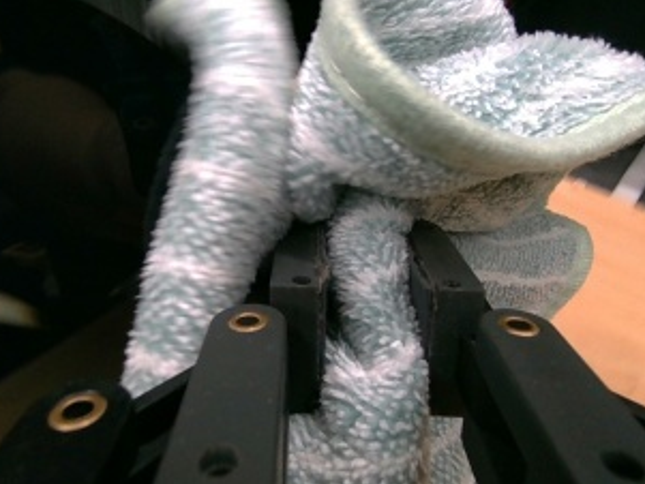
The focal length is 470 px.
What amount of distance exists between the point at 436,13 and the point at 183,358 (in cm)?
8.5

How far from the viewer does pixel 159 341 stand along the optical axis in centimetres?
8.1

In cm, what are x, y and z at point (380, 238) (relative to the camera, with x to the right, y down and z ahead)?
(1.2, -0.1, 9.5)

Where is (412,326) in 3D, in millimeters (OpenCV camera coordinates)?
(17, 16, 86)

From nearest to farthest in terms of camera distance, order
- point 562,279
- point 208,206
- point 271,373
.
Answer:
1. point 271,373
2. point 208,206
3. point 562,279

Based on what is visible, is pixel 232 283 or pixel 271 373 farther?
pixel 232 283

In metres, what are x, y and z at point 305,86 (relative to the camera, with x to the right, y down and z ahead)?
(-0.003, -0.029, 0.085)

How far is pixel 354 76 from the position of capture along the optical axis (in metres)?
0.080

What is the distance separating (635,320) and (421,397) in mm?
266

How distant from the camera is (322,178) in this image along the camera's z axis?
0.300 ft

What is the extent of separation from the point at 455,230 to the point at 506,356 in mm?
54

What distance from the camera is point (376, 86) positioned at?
0.079 metres

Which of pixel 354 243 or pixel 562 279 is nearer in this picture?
pixel 354 243

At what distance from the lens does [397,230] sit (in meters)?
0.098

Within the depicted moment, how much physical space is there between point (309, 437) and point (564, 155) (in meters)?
0.067

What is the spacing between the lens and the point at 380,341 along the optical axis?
0.273 feet

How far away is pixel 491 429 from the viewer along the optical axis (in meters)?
0.068

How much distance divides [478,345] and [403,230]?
33mm

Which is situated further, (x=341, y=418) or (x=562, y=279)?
(x=562, y=279)

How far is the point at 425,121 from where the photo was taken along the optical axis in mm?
78

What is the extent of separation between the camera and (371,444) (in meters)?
0.074

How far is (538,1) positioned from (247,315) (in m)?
1.723

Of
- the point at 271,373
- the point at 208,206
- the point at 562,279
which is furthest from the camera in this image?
the point at 562,279
